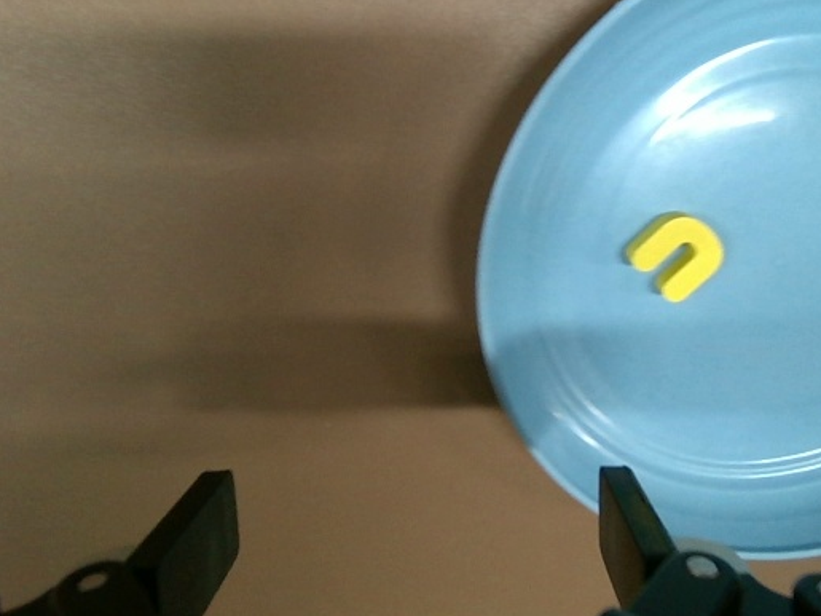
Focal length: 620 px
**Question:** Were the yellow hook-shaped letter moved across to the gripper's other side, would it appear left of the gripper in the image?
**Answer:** yes

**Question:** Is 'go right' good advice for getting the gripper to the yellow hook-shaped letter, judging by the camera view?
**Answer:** yes

